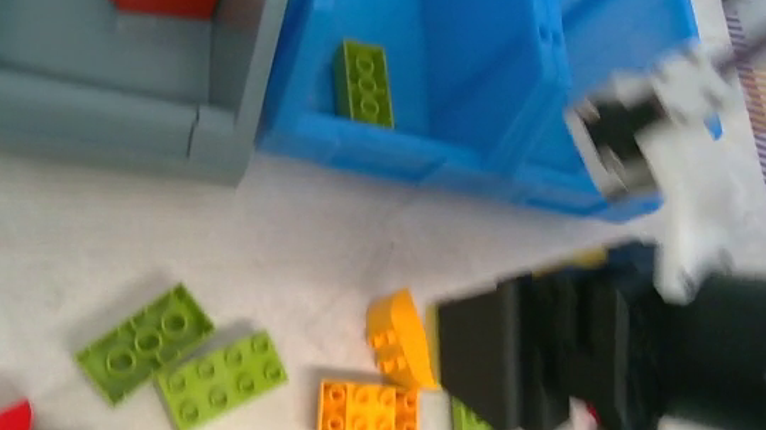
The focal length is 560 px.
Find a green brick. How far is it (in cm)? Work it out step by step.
Location: (365, 84)
Edge pixels: (335, 87), (388, 82)
Span in pixels = √((388 − 335)² + (87 − 82)²) = 53 px
True span ≈ 3.8 cm
Distance from the camera = focal length × true span ÷ span in pixels = 560 × 3.8 ÷ 53 = 40.2 cm
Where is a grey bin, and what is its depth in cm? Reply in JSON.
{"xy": [80, 114], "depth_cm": 25.6}
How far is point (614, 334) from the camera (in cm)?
16.9
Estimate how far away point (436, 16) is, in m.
0.425
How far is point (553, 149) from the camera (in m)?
0.468
